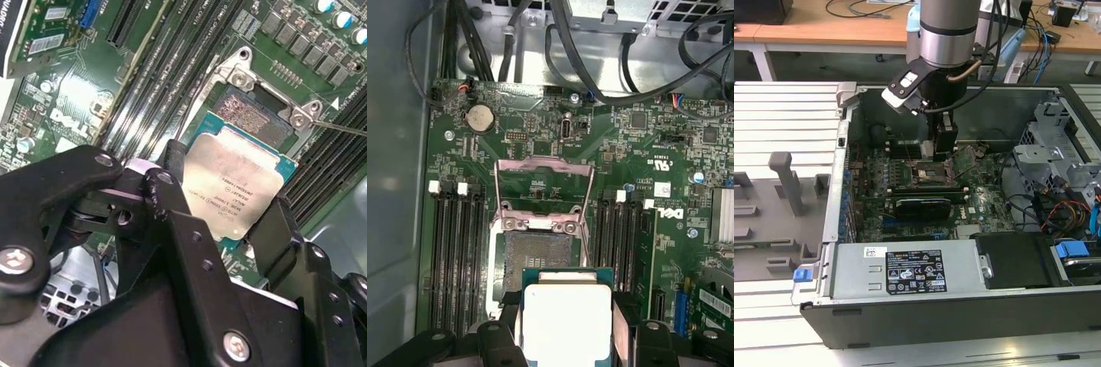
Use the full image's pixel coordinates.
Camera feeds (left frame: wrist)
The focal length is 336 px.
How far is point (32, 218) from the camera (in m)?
0.07
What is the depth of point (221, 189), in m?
0.14
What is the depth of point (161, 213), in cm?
9.2
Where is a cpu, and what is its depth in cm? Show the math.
Pixel: (238, 187)
Edge pixels: (185, 158), (267, 207)
Size in the image = sqrt((267 - 185)**2 + (207 - 158)**2) = 96 px
Real size ~ 4.2 cm
Distance from the camera = focal length * real size / size in the image = 336 * 4.2 / 96 = 14.7 cm
